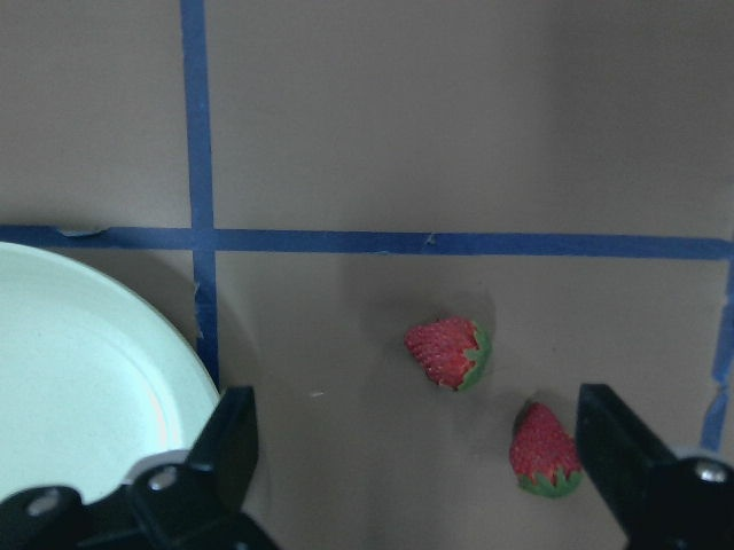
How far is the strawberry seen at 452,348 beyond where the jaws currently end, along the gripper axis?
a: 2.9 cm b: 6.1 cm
b

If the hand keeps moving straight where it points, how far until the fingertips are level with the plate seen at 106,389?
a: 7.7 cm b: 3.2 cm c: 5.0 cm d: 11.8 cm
a

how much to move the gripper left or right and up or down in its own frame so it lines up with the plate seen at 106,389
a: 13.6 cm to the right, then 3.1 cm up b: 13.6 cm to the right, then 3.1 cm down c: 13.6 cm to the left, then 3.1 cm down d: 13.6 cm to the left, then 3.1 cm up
c

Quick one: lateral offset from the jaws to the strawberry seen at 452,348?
1.8 cm to the right

